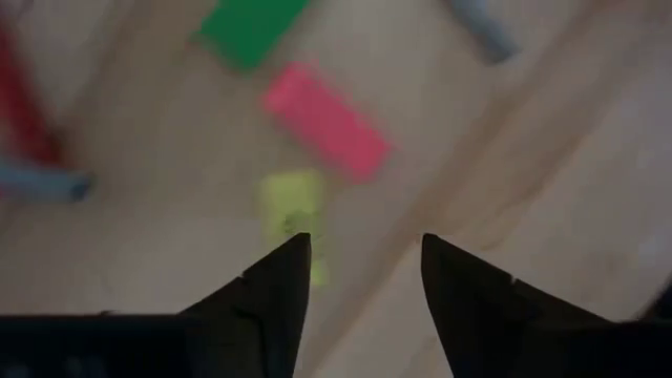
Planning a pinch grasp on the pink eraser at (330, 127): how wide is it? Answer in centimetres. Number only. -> 2.0
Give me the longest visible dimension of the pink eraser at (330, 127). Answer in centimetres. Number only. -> 5.2
